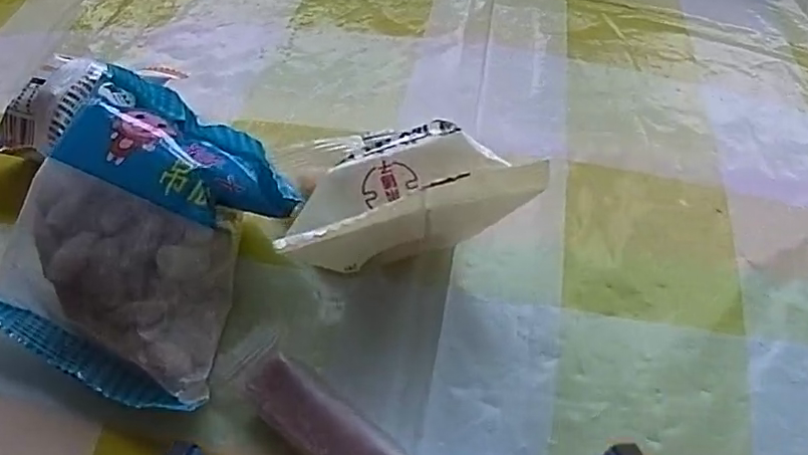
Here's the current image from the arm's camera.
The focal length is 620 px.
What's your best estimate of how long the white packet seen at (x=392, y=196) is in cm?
5.9
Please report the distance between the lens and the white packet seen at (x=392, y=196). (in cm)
13.8
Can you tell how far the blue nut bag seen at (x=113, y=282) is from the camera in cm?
13.2
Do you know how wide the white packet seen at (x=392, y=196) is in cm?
2.9
